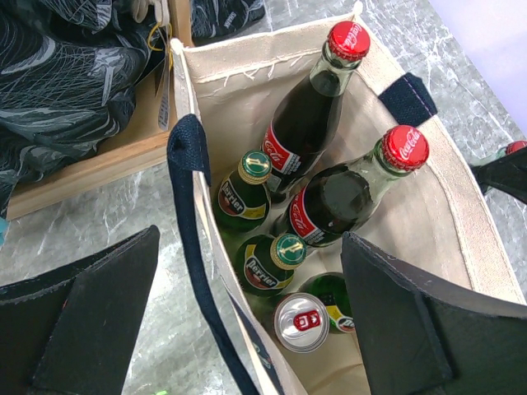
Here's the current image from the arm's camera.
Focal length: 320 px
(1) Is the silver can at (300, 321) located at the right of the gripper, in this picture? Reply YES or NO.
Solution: YES
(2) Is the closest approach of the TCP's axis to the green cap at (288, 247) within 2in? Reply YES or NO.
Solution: NO
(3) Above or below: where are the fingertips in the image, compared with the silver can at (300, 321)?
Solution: In the image, the fingertips are above the silver can at (300, 321).
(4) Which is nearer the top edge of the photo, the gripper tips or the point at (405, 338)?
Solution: The gripper tips are nearer the top of the photo than the point at (405, 338).
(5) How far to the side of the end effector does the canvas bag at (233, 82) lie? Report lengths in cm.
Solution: 1.8cm left, roughly.
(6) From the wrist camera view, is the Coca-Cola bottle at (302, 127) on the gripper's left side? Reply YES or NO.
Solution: NO
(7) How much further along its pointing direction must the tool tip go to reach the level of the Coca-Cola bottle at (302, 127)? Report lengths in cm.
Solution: 14.1cm along the approach axis.
